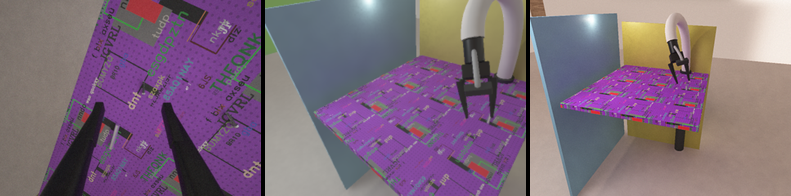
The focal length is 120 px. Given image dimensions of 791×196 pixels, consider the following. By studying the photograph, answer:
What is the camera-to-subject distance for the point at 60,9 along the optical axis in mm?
985

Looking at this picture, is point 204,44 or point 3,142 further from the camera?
point 3,142

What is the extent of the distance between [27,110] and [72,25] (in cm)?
111.6

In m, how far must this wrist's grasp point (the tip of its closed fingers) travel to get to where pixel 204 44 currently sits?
0.140

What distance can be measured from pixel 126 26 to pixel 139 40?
3.1 centimetres

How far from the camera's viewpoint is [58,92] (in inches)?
46.96

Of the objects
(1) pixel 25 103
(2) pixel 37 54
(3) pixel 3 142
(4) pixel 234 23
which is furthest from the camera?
(3) pixel 3 142

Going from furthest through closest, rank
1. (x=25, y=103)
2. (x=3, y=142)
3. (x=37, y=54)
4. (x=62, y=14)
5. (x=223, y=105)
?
1. (x=3, y=142)
2. (x=25, y=103)
3. (x=37, y=54)
4. (x=62, y=14)
5. (x=223, y=105)

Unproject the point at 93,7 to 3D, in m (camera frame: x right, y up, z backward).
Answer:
(-0.297, 0.718, -0.916)

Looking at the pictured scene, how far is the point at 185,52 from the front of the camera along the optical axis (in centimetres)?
17.3

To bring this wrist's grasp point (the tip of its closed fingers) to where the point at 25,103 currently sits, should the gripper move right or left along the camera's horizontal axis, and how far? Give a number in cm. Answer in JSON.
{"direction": "left", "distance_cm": 123.2}

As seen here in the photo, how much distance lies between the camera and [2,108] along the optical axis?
1470 millimetres

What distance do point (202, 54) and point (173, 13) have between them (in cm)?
7.2

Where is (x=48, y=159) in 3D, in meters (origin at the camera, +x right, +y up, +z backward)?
(-1.056, -0.794, -1.480)

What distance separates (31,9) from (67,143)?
140.8 cm

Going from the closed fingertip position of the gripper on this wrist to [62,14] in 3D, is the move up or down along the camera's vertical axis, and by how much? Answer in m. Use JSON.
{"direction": "up", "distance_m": 0.724}

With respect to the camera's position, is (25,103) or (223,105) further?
(25,103)

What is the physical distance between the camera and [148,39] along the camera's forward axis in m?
0.181

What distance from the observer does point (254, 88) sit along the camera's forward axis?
6.41 inches

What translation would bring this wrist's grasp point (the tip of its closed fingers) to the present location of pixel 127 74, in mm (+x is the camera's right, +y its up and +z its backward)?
(-7, 51, -76)

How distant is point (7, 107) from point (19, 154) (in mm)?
686

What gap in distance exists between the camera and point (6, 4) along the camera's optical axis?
110.3cm

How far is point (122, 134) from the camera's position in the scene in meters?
0.234

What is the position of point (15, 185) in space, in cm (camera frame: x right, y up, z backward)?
(-182.2, -138.3, -182.1)

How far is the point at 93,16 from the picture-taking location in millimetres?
932

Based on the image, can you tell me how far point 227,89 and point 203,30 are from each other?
92mm
